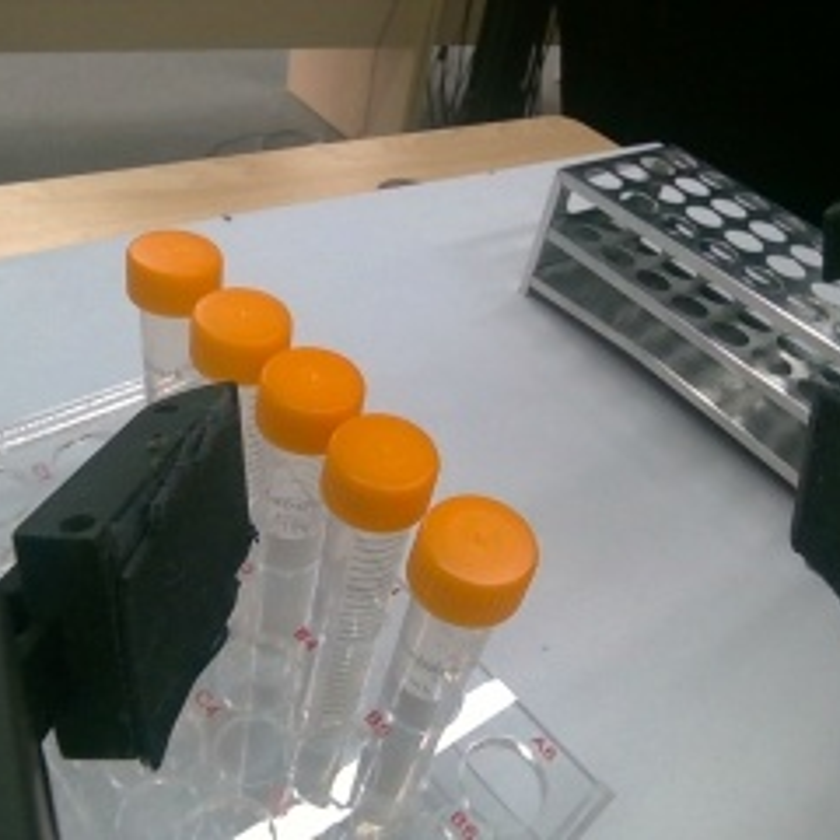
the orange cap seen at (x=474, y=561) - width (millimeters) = 20
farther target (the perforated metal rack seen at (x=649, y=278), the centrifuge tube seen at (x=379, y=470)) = perforated metal rack
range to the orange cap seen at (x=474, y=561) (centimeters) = 12.4
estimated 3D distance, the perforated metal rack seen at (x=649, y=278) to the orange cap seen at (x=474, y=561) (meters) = 0.284
